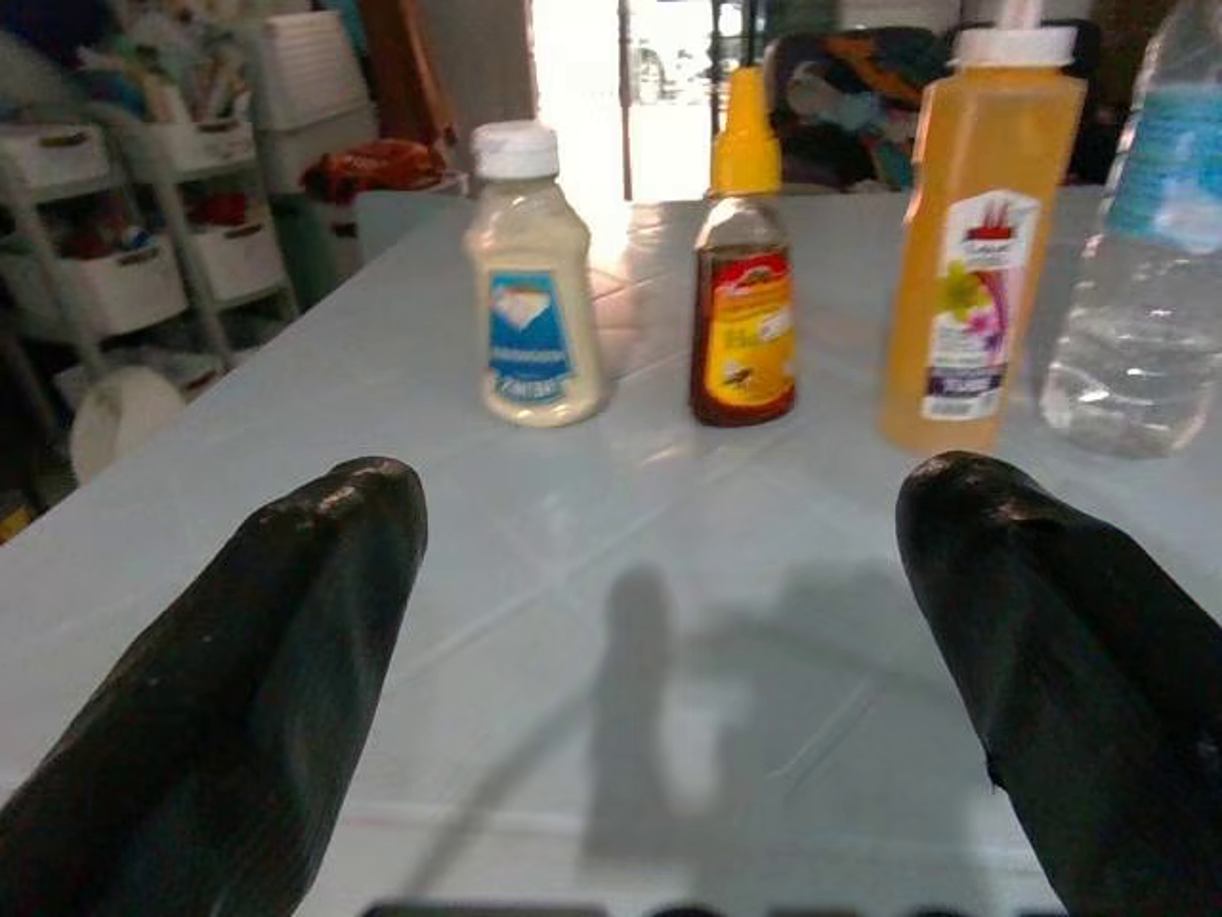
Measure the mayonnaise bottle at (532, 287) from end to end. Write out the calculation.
True span ≈ 14.2 cm
Opposite edges: (512, 123), (549, 424)
Span in the image = sqrt((549 - 512)^2 + (424 - 123)^2) = 303 px
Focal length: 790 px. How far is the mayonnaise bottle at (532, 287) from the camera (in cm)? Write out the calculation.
Distance from the camera = focal length * true span / span in the image = 790 * 14.2 / 303 = 37.0 cm
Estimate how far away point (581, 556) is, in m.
0.310
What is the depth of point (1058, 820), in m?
0.072
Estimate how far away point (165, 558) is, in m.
0.322
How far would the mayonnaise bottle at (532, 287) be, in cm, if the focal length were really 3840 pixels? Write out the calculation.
Distance from the camera = focal length * true span / span in the image = 3840 * 14.2 / 303 = 180.0 cm
